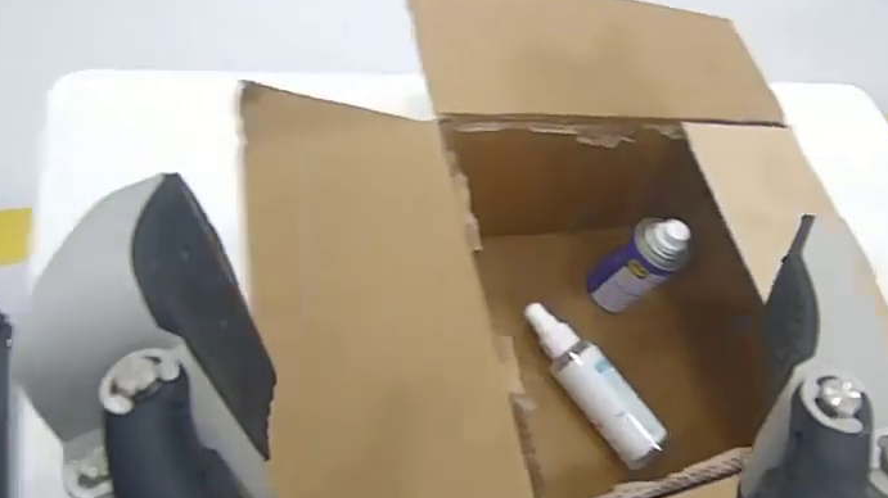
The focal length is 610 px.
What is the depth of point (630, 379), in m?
0.50
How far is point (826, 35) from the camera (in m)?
2.27
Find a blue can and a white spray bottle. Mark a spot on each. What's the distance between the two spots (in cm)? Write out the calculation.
Blue can: pixel (638, 263), depth ~ 45.6 cm
White spray bottle: pixel (596, 385), depth ~ 44.8 cm
Gap in the image plane ~ 9.4 cm
Depth gap = 45.6 - 44.8 = 0.8 cm
Distance = sqrt(gap in the image plane**2 + depth gap**2) = sqrt(9.4**2 + 0.8**2) = 9.4 cm
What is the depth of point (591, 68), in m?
0.44
